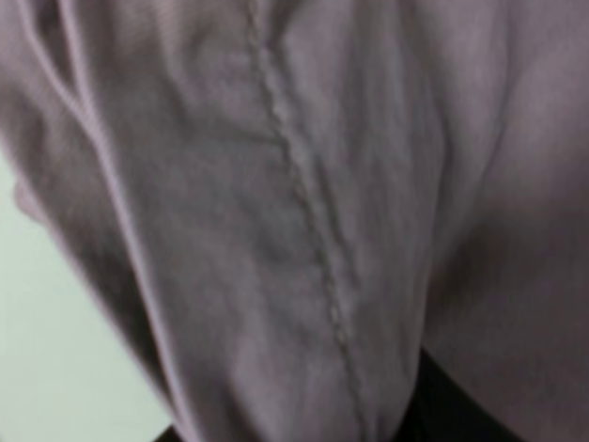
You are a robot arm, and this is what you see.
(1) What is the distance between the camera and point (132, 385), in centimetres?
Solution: 25.7cm
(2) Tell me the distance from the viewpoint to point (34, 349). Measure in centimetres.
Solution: 25.8cm
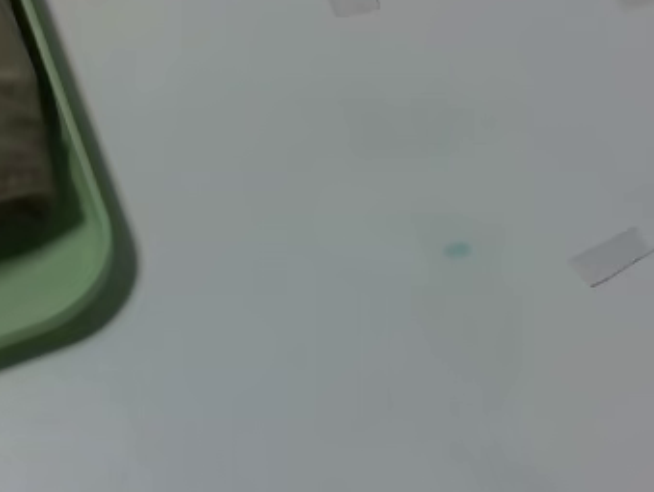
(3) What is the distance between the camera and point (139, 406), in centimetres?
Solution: 37.7cm
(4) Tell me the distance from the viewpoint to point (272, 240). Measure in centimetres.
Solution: 40.7cm
